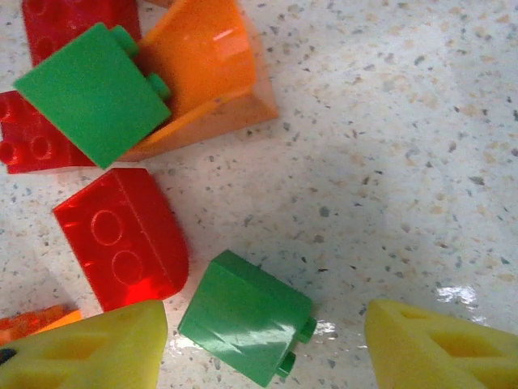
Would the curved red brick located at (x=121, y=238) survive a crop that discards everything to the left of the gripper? no
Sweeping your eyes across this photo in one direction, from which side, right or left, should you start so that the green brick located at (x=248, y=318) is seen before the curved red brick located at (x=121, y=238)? right
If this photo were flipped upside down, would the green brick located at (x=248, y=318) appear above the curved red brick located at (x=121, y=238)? yes
